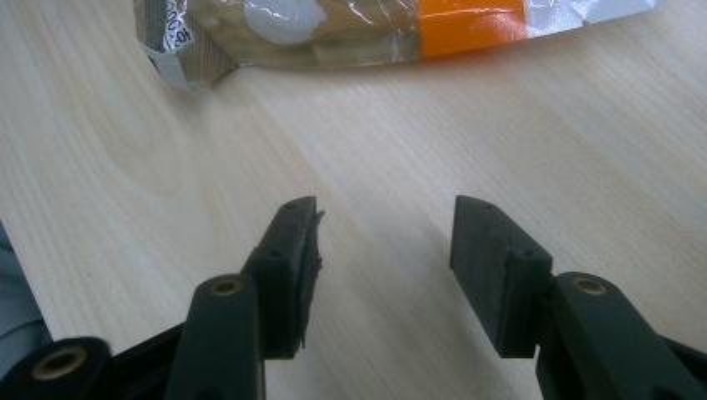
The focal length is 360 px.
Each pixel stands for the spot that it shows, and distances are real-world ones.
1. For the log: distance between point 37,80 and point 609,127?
23.5 cm.
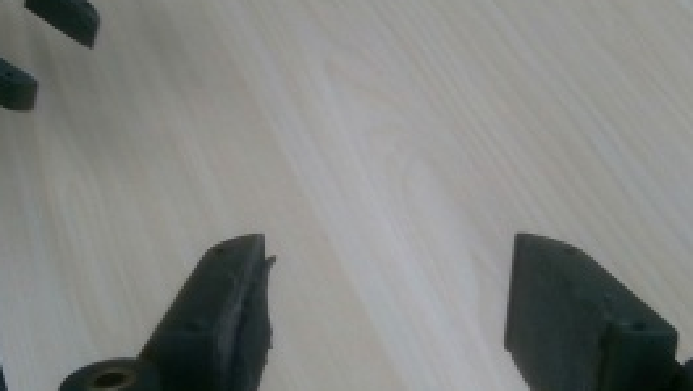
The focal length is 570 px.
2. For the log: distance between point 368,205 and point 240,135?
9.2 cm.
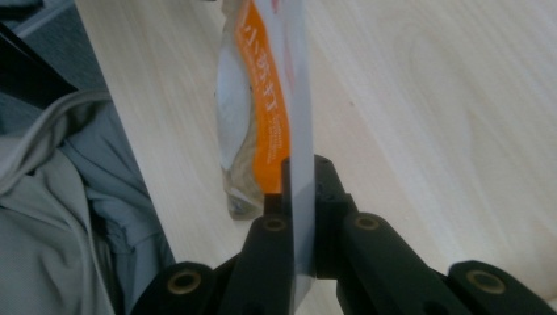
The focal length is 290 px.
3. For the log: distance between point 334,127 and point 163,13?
19.8 cm.
